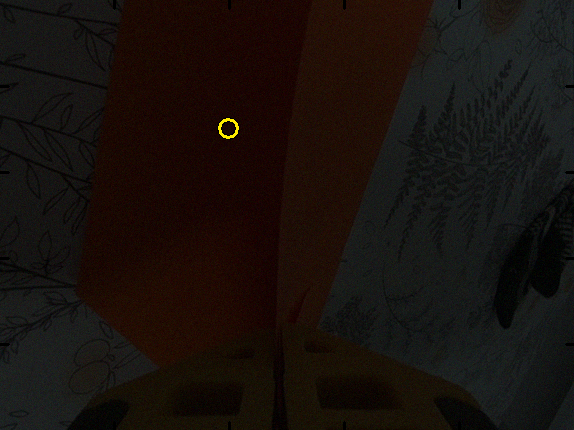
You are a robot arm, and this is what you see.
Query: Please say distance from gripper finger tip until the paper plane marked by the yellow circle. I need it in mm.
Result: 45 millimetres.
